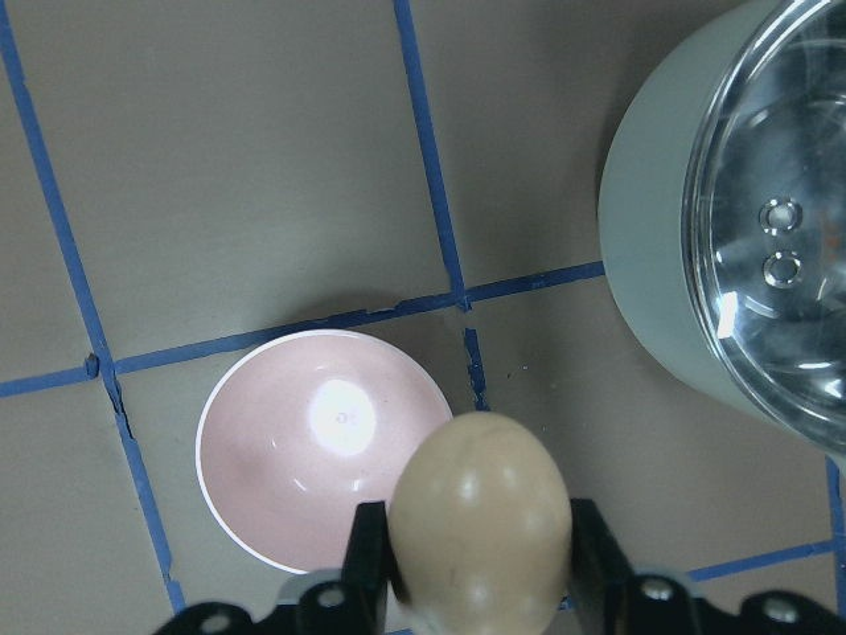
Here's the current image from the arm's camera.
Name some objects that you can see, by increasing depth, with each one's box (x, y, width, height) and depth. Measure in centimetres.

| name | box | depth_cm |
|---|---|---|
| white pot with metal interior | [599, 0, 247, 466] | 34.0 |
| pink bowl | [196, 329, 256, 244] | 40.3 |

